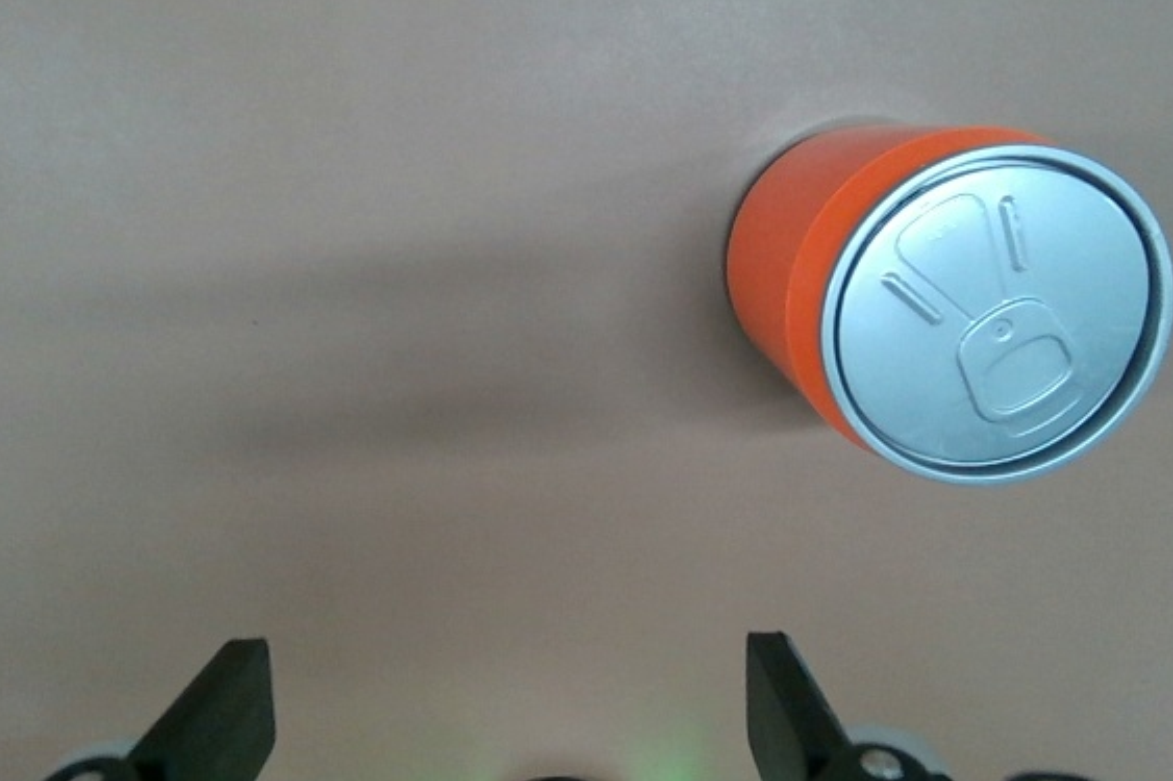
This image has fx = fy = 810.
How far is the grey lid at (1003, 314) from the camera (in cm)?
37.6
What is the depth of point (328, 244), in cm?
57.6
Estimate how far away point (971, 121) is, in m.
0.55
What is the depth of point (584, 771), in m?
0.70
